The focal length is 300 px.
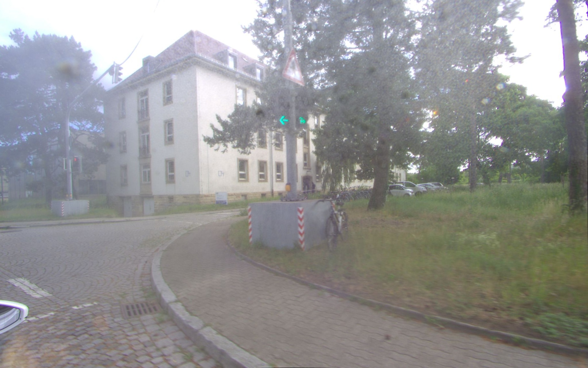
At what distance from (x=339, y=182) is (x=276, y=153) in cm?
988

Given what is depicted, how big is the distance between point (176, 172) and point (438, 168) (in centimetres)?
3604

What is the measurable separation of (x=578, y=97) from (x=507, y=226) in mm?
3763

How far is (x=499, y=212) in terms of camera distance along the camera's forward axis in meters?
11.3

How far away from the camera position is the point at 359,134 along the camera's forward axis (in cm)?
2391

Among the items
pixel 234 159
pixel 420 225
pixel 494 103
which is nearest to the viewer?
pixel 494 103

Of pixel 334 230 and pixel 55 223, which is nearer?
pixel 334 230

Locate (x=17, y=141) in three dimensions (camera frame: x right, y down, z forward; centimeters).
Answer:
(-2788, -466, 3026)

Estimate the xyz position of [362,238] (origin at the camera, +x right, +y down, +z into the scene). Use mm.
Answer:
(1424, 984, 6299)

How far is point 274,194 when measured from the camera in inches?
1325

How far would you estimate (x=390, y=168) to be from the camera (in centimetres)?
1369

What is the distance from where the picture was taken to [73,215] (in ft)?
58.0

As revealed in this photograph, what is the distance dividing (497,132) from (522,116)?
317 centimetres

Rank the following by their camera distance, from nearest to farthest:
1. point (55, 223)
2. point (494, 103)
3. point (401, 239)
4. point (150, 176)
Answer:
point (494, 103) < point (401, 239) < point (55, 223) < point (150, 176)

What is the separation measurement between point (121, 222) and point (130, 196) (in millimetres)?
20364

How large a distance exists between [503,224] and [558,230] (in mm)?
2450

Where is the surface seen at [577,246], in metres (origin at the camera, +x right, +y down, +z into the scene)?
(5.22, 1.01, 5.55)

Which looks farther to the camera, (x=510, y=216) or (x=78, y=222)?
(x=78, y=222)

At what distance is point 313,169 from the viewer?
134 feet

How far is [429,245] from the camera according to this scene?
5.82m

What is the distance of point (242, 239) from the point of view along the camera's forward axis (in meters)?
7.49

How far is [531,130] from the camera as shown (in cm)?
3609
